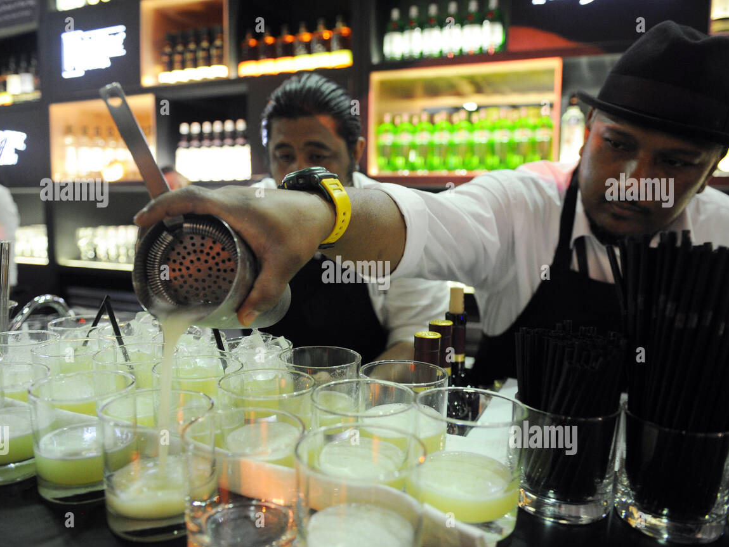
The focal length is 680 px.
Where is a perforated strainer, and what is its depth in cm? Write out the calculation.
Position in the image: (188, 249)
Endpoints: (100, 91), (232, 327)
Apparent size = √((232 - 100)² + (327 - 91)²) = 270 px
True size ≈ 20.7 cm
Depth = focal length · true size / apparent size = 680 · 20.7 / 270 = 52.1 cm
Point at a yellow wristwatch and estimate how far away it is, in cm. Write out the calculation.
Position in the image: (327, 191)
Endpoints: (303, 168), (346, 229)
Apparent size = √((346 - 303)² + (229 - 168)²) = 75 px
True size ≈ 7.2 cm
Depth = focal length · true size / apparent size = 680 · 7.2 / 75 = 65.3 cm
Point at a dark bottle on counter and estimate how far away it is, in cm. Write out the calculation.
Position in the image: (460, 346)
Endpoints: (453, 288), (471, 418)
Apparent size = √((471 - 453)² + (418 - 288)²) = 131 px
True size ≈ 14.3 cm
Depth = focal length · true size / apparent size = 680 · 14.3 / 131 = 74.2 cm
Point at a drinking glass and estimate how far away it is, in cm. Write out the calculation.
Position in the image: (471, 470)
Endpoints: (466, 546), (476, 389)
Apparent size = √((476 - 466)² + (546 - 389)²) = 157 px
True size ≈ 11.7 cm
Depth = focal length · true size / apparent size = 680 · 11.7 / 157 = 50.7 cm
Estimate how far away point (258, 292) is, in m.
0.52
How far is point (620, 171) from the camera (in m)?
0.88
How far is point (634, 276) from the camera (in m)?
0.53
